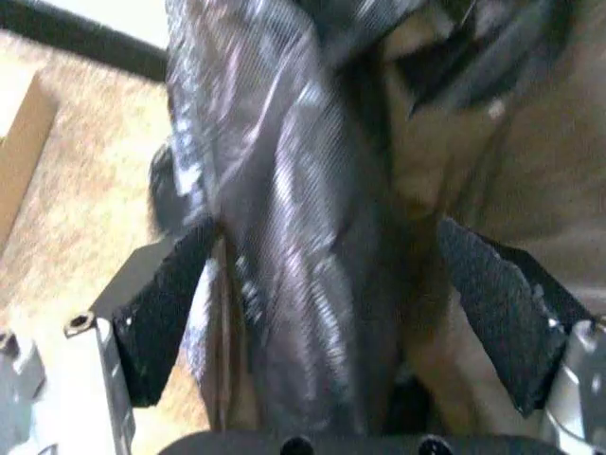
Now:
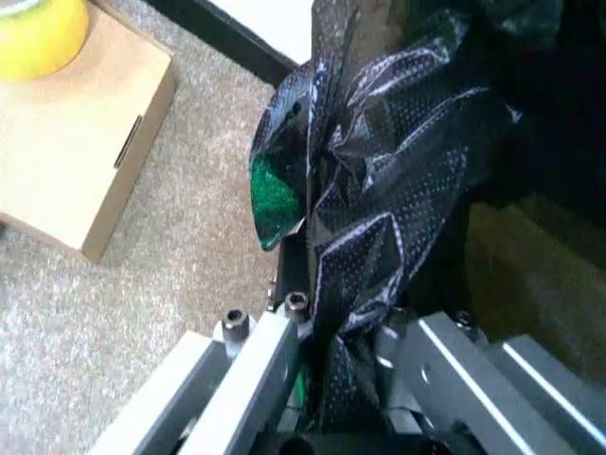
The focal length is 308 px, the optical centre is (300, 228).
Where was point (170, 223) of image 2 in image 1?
[66, 245]
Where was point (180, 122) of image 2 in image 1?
[65, 142]
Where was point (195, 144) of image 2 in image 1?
[85, 160]
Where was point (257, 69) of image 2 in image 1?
[146, 72]
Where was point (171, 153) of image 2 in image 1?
[58, 175]
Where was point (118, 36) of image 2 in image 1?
out of view
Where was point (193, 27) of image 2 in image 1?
[69, 46]
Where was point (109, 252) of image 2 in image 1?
out of view
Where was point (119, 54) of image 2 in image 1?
out of view
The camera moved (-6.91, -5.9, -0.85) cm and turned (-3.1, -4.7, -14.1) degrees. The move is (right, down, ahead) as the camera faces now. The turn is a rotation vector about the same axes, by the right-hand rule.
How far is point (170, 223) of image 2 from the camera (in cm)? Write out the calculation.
Same point in image 1: (66, 245)
Lens distortion: small
Corrected for the turn = (66, 245) rotated by (3.1, 4.7, 14.1) degrees = (107, 177)
Parallax in x = 107 - 170 = -63 px
Pixels from centre = 107 - 300 = -193 px
Depth = (focal length * move right - pixels from centre * move ahead) / parallax = (308 * (-6.91) - (-193) * (-0.85)) / (-63) = (-2128.28 - 164.05) / (-63) = -2292.33 / (-63) = 36.4 cm
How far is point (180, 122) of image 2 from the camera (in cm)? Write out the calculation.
Same point in image 1: (65, 142)
Lens distortion: small, but non-square pixels can throw off triangulation
Depth: about 38.6 cm
